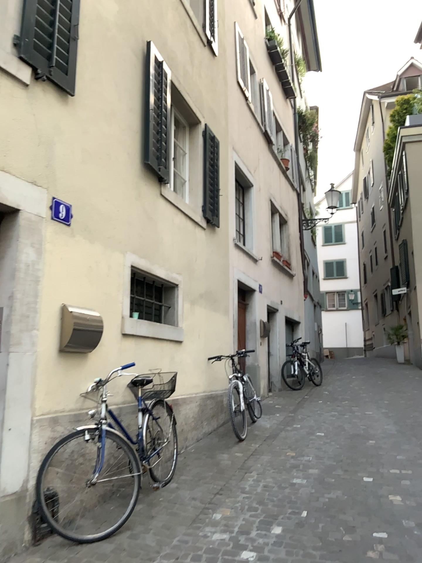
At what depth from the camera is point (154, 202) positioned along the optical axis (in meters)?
4.87

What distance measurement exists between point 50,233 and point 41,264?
248 mm

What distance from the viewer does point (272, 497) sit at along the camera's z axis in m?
3.65

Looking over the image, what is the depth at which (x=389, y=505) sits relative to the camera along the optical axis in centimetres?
352

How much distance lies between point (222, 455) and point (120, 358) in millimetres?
1590

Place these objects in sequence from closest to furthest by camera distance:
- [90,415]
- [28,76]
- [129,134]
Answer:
[28,76] < [90,415] < [129,134]

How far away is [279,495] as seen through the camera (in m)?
3.70

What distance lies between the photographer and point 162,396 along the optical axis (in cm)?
437

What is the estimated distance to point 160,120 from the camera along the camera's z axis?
16.1 feet

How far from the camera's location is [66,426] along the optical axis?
10.8 feet

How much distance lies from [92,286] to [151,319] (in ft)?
3.85

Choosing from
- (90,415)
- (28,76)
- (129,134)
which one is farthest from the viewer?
(129,134)

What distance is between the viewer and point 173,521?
3.24 m

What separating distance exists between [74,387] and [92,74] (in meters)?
2.51

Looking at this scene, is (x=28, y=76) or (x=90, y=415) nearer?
(x=28, y=76)

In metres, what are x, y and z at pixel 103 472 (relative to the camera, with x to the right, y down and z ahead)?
(-0.84, 1.49, 3.65)

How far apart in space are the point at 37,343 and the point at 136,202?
1895 mm

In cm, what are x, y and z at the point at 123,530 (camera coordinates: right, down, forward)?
(-59, 166, 312)

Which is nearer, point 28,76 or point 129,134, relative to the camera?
point 28,76

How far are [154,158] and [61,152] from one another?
1.51 m

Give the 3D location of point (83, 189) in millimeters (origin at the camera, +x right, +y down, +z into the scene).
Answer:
(-995, -703, 3652)

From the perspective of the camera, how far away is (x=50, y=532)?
2.94 metres
